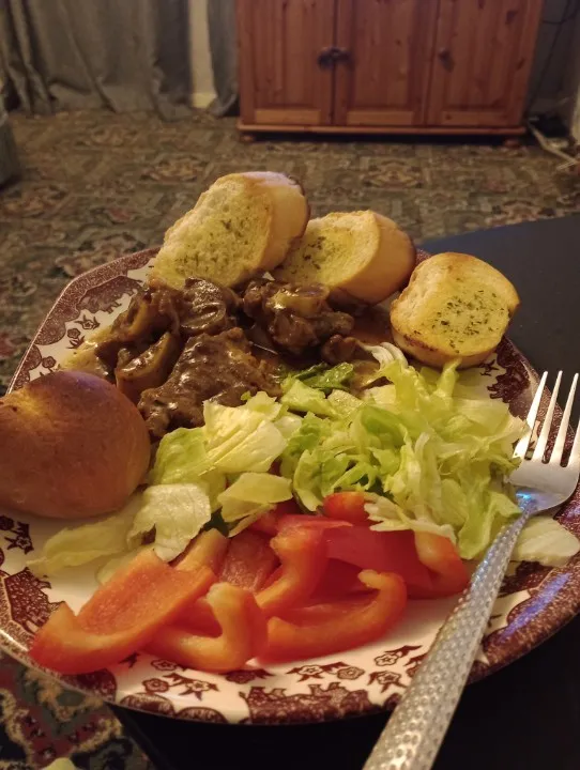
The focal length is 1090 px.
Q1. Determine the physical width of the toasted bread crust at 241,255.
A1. 4.9 cm

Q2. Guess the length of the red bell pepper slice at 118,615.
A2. 6.5 cm

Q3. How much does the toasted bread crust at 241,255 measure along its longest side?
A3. 8.9 cm

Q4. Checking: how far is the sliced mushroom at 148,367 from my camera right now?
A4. 48.2 cm

